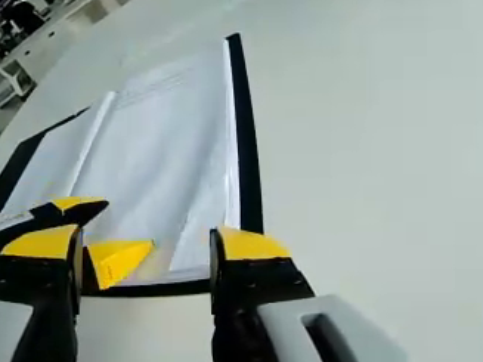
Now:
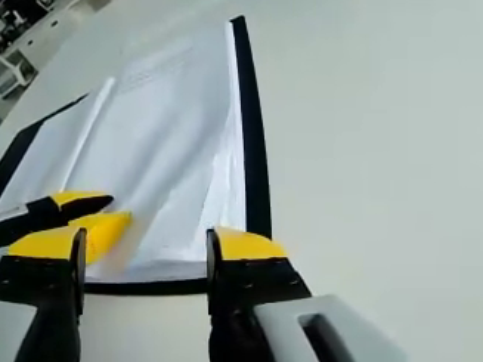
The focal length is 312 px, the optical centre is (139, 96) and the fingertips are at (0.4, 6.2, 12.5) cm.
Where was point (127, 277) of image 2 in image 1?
[130, 280]
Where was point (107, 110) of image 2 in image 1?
[108, 123]
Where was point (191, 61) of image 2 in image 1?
[188, 79]
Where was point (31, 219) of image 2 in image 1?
[35, 225]
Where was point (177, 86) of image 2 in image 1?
[176, 102]
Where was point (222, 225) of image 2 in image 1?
[225, 225]
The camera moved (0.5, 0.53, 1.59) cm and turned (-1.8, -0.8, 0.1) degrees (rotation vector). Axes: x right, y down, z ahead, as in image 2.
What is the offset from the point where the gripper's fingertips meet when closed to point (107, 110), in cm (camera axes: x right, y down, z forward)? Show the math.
Match in image 1: (108, 123)
Lens distortion: small
Without the rotation = (108, 123) rotated by (1.8, 0.8, -0.1) degrees = (112, 113)
Disparity in x = 112 − 107 = 5 px, too small to triangulate
Depth ≈ 38.4 cm
Right of the camera = (x − centre x) × depth / focal length = (107 − 139) × 38.4 / 312 = -3.9 cm
Down from the camera = (y − centre y) × depth / focal length = (110 − 96) × 38.4 / 312 = 1.7 cm
From the fingertips = (right, down, depth) − fingertips = (-3.9, 1.7, 38.4) − (0.4, 6.2, 12.5) = (-4.3, -4.5, 25.9) cm
If I closed now, would that point be between the fingertips? no
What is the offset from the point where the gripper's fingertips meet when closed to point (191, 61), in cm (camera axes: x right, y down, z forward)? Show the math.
Match in image 1: (188, 79)
Lens distortion: small
Without the rotation = (188, 79) rotated by (1.8, 0.8, -0.1) degrees = (193, 69)
Disparity in y = 69 − 61 = 8 px, too small to triangulate
Depth ≈ 35.1 cm
Right of the camera ≈ 5.9 cm
Down from the camera ≈ -4.1 cm
From the fingertips = (right, down, depth) − fingertips = (5.9, -4.1, 35.1) − (0.4, 6.2, 12.5) = (5.5, -10.3, 22.6) cm
If I closed now, would that point be between the fingertips? no
